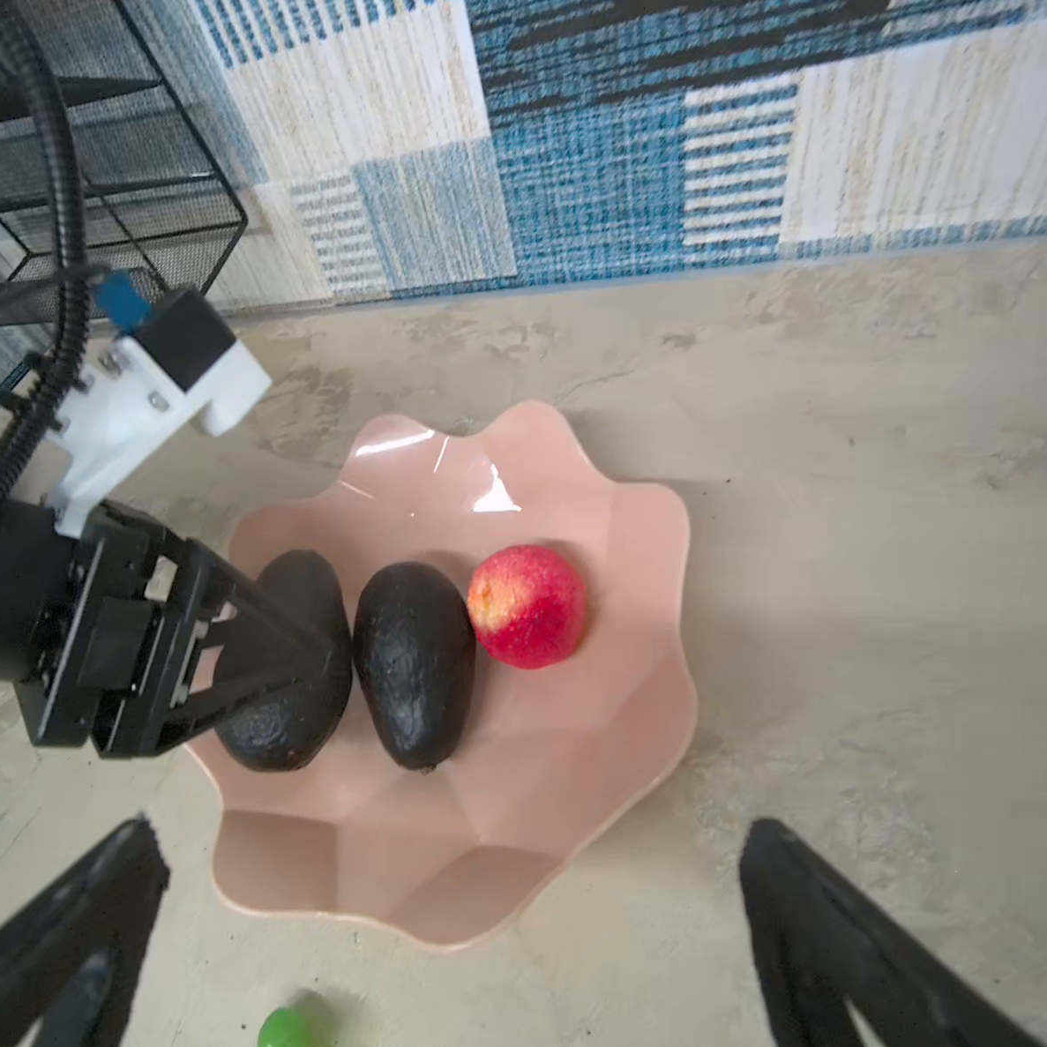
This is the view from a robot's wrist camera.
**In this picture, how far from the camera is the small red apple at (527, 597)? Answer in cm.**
That's 28.8 centimetres.

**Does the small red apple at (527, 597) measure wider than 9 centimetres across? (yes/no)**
No

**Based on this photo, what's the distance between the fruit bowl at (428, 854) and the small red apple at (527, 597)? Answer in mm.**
~113 millimetres

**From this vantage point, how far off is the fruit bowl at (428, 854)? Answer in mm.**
Approximately 248 millimetres.

